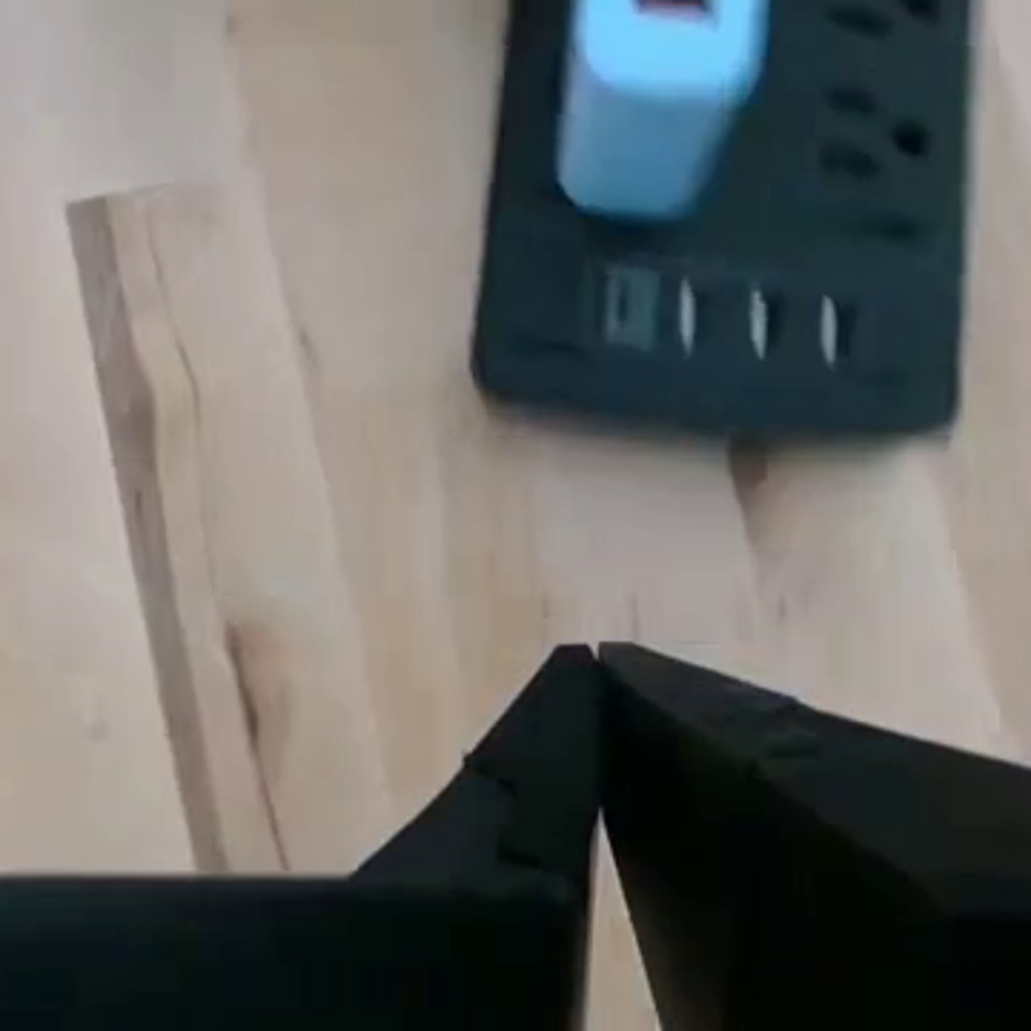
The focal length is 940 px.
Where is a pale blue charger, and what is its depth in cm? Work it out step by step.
Pixel: (654, 118)
Edges: (565, 96), (733, 113)
Apparent span = √((733 − 565)² + (113 − 96)²) = 169 px
True span ≈ 2.9 cm
Depth = focal length × true span / apparent span = 940 × 2.9 / 169 = 16.1 cm
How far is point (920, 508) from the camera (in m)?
0.205
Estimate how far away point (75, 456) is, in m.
0.203
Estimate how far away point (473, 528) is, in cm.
20.2
